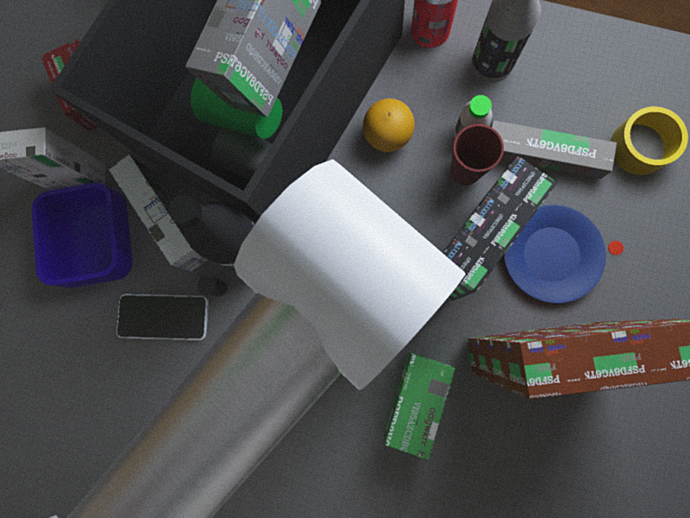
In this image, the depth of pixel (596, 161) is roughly 76.1cm.
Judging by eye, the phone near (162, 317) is 80.1cm from the camera.
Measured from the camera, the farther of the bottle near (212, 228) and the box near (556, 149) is the box.
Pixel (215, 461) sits 31.5cm from the camera.
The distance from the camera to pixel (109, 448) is 78.6cm.
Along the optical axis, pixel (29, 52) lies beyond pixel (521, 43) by 16.9cm.
